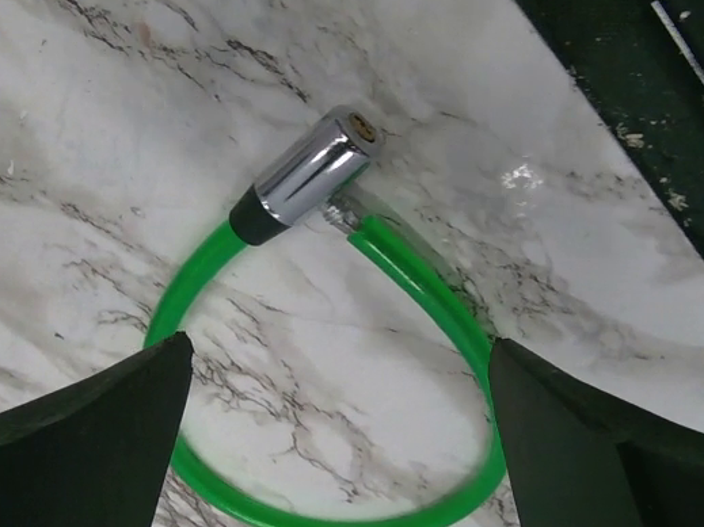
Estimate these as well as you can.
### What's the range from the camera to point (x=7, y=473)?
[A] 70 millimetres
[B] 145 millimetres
A

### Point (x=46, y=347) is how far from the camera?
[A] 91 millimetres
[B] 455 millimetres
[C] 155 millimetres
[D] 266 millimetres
D

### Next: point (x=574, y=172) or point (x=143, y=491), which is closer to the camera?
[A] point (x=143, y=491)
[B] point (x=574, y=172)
A

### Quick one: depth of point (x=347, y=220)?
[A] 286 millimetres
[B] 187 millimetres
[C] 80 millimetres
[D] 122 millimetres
B

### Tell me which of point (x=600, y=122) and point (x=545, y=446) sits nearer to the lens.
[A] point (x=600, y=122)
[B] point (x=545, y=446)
B

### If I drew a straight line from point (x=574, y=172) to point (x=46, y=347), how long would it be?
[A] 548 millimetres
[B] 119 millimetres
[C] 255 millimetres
C

